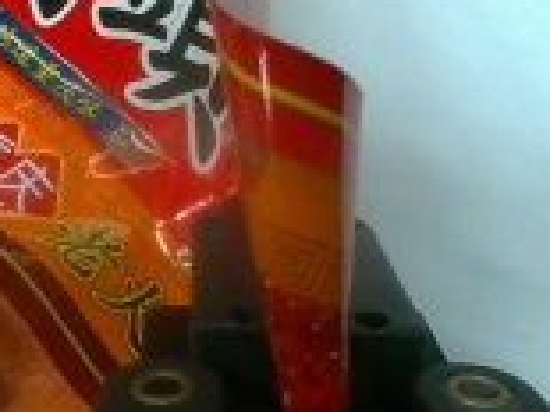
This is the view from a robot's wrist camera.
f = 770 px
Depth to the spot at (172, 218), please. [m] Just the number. 0.098
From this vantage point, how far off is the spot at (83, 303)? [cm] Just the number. 9.3
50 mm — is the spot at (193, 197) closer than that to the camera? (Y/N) N
